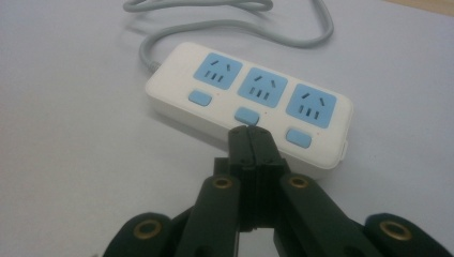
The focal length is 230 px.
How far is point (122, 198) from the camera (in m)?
0.180
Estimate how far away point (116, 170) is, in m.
0.191
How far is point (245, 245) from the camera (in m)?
0.163
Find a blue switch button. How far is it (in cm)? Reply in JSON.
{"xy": [297, 136], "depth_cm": 17.1}
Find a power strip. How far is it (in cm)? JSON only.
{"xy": [214, 91], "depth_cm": 19.1}
